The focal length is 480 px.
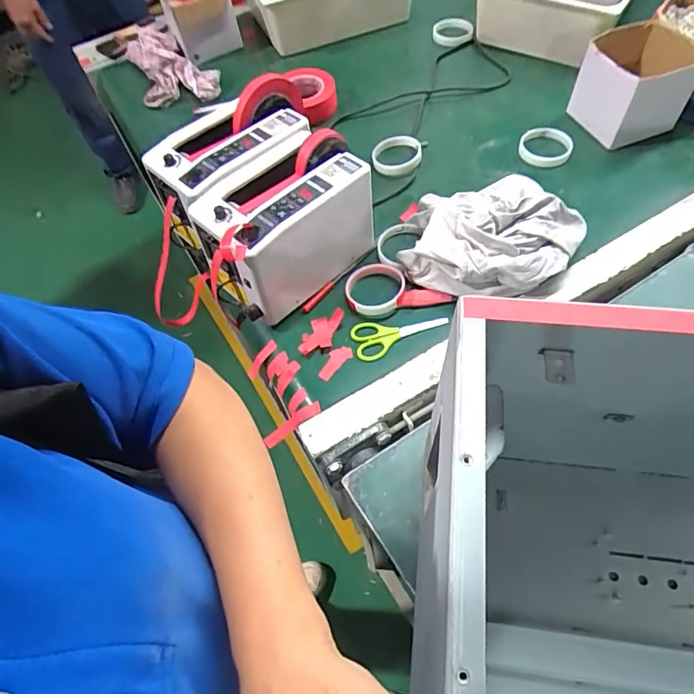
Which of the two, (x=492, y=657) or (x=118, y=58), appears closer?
(x=492, y=657)

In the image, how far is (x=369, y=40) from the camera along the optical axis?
41.63 inches

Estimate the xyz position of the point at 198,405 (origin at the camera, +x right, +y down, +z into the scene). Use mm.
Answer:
(-99, 39, 320)

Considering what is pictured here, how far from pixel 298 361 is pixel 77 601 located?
1.494 ft

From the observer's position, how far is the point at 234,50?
112.5cm

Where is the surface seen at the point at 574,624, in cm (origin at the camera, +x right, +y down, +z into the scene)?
(22.4, 27.3, 47.6)

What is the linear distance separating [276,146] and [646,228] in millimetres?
543

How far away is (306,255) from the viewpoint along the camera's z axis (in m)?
0.643

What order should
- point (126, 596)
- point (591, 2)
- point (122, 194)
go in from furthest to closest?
point (122, 194) → point (591, 2) → point (126, 596)

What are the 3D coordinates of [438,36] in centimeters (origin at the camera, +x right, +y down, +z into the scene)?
(19.5, -65.8, 102.5)

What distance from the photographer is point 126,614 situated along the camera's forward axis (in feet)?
0.687

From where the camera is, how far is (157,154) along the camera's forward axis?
2.151 feet

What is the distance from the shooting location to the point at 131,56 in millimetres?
1052

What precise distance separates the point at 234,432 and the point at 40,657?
0.486 feet

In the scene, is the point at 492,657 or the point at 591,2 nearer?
the point at 492,657

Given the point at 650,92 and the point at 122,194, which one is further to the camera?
the point at 122,194

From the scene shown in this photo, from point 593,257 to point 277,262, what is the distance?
0.444 m

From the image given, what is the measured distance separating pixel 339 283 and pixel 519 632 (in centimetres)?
47.4

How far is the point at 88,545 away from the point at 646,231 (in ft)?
2.552

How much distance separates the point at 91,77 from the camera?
43.46 inches

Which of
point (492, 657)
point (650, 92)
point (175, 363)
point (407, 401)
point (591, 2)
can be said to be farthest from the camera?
point (591, 2)

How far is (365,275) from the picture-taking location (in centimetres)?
70.5

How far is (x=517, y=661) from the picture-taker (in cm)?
44.5
